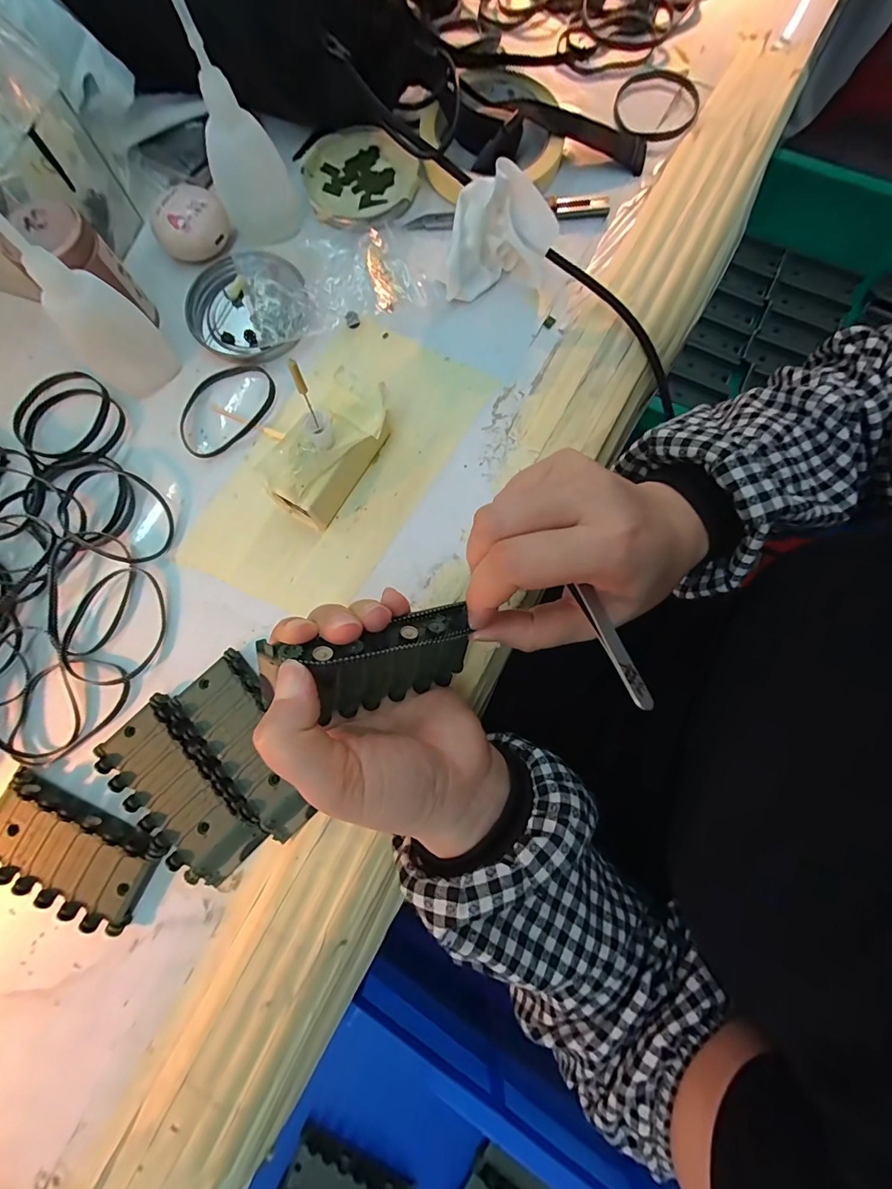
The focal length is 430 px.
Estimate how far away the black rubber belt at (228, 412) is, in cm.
27.7
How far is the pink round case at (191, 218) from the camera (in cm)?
28.8
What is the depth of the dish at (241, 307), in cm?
28.8
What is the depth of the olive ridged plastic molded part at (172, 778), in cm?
22.9
